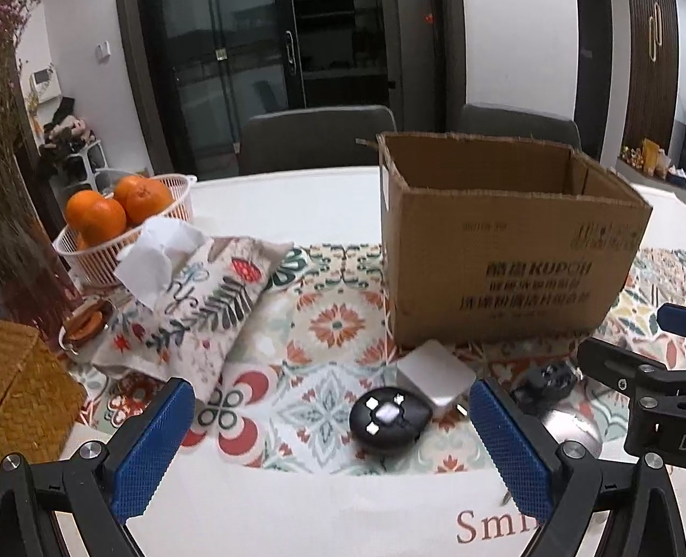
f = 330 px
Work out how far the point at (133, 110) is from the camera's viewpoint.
About 129.1 cm.
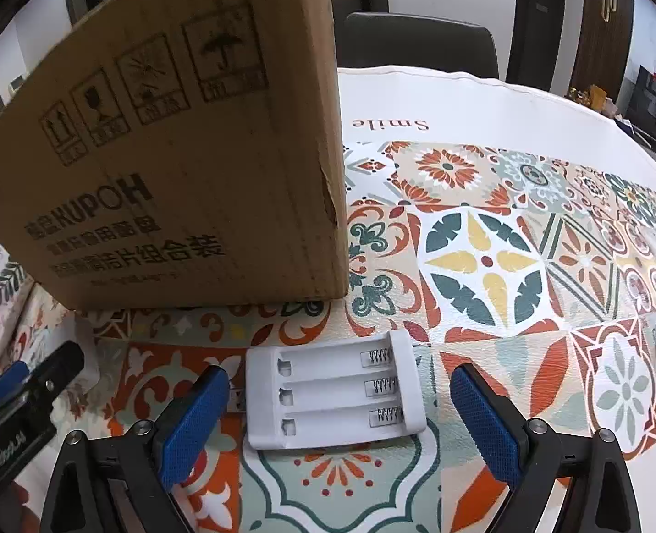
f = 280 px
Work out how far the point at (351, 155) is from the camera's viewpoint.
About 23.0 cm.
